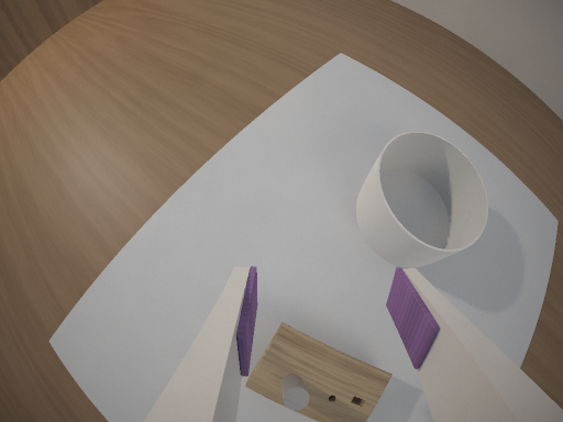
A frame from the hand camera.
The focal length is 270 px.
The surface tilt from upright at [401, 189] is 90°.
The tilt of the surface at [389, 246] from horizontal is 89°.
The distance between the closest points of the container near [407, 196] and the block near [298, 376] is 6.7 centimetres.
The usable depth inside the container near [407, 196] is 4.6 centimetres.
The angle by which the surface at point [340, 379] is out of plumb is 90°.
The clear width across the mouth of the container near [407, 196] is 7.9 centimetres.
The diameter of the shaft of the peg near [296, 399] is 1.1 centimetres.
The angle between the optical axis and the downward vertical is 23°.
